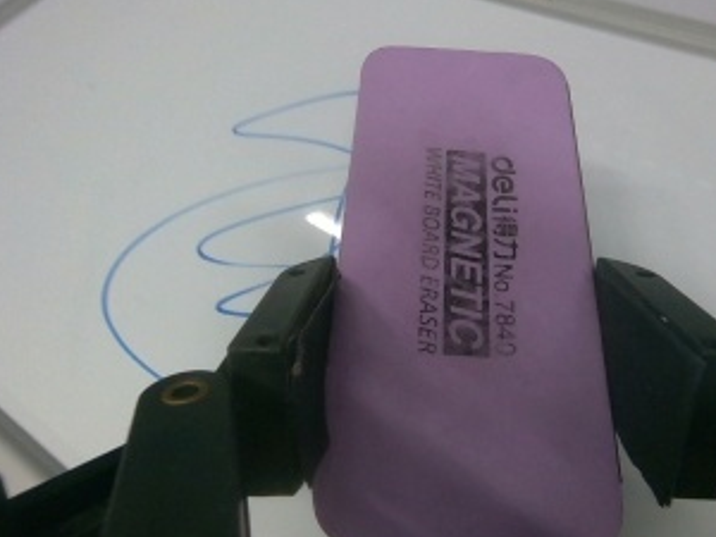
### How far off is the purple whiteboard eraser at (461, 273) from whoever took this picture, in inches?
3.7 in.

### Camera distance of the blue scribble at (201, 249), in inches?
7.4 in.

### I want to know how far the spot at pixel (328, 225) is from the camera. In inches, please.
7.2 in.

